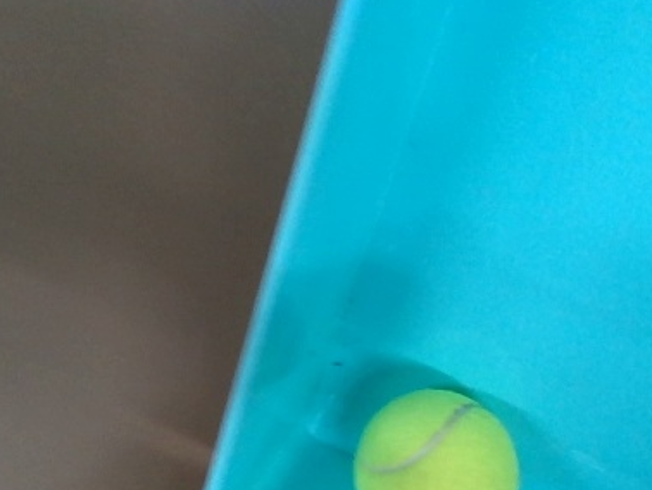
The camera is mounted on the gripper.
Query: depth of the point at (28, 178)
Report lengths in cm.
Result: 31.5 centimeters
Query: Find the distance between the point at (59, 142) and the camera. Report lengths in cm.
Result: 30.6 centimeters
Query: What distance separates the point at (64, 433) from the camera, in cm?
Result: 35.7 centimeters
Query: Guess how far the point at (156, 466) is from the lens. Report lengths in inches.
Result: 13.7 inches
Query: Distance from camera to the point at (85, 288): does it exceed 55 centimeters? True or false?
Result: false
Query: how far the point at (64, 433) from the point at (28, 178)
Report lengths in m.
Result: 0.141 meters
